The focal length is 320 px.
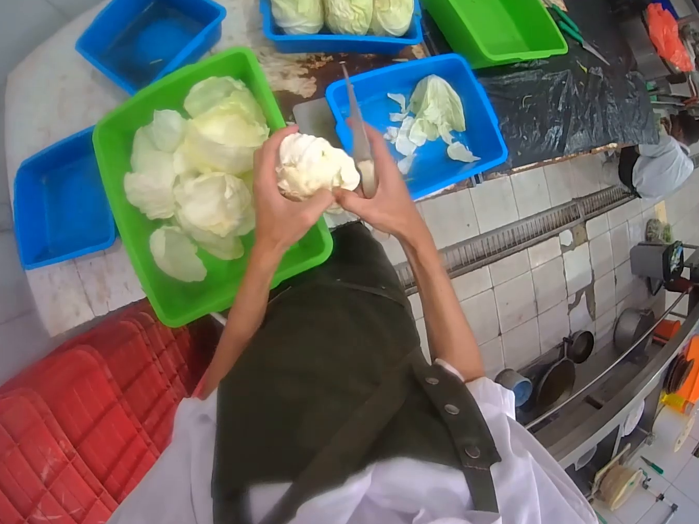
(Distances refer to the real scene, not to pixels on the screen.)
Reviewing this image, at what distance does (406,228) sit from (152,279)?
16.37 inches

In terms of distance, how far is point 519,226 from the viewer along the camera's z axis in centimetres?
170.9

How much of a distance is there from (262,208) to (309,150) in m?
0.085

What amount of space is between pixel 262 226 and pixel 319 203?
72mm

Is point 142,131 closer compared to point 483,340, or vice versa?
point 142,131

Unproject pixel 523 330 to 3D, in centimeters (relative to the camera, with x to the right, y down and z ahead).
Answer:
(108.4, 41.6, 174.3)

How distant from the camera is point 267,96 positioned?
44.1cm

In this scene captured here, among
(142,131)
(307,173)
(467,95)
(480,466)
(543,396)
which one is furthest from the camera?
(543,396)

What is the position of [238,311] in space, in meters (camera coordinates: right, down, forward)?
(-0.138, 0.061, 0.379)

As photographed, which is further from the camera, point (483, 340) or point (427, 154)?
point (483, 340)

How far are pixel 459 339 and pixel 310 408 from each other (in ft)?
0.812

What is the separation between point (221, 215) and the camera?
502mm

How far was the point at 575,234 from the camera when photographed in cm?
175.7

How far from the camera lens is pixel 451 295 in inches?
16.34

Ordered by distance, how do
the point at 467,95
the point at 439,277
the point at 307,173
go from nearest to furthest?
the point at 307,173
the point at 439,277
the point at 467,95

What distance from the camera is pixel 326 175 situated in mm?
359

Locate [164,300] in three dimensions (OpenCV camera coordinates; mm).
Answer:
(-311, 64, 472)

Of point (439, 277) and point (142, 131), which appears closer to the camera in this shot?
point (439, 277)

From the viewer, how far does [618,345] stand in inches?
70.08

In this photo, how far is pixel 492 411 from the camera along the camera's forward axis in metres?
0.269

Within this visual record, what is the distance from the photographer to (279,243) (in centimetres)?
36.1

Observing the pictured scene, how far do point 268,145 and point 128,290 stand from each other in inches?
18.97

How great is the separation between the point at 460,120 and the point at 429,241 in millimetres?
350
